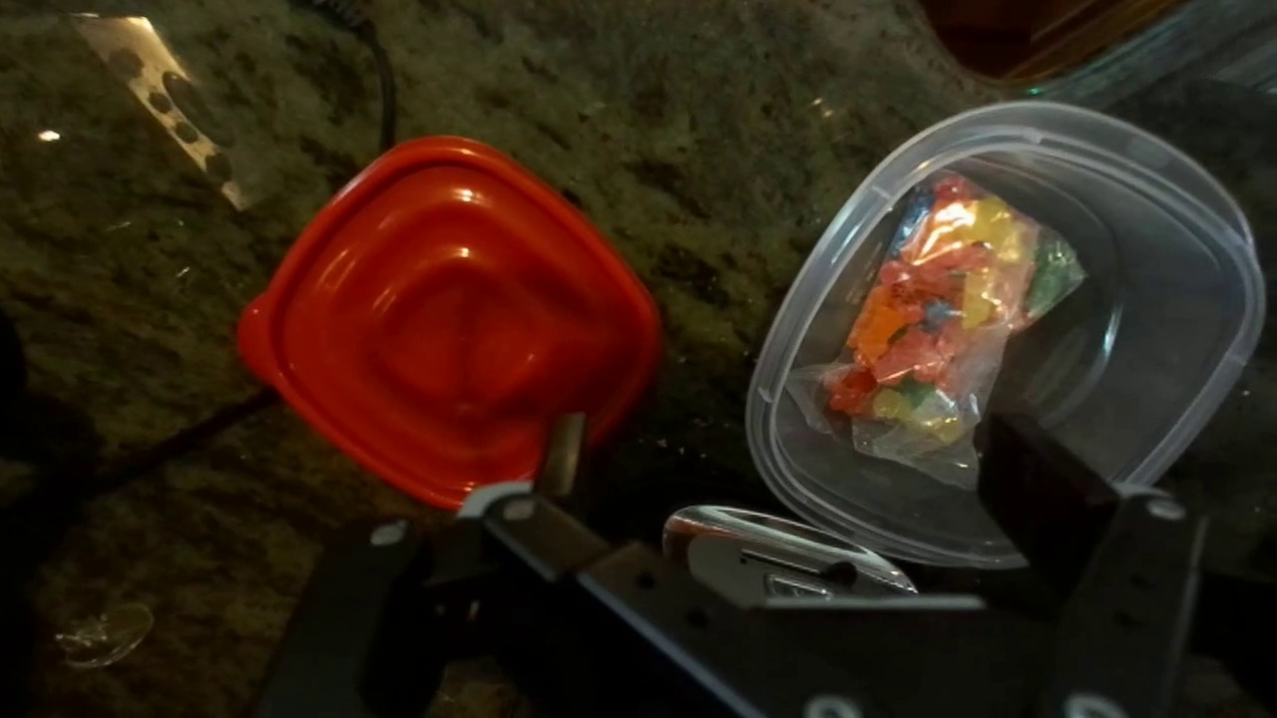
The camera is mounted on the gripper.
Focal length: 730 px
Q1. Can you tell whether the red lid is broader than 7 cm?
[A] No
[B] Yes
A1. [B] Yes

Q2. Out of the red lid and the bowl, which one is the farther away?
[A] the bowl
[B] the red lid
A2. [B] the red lid

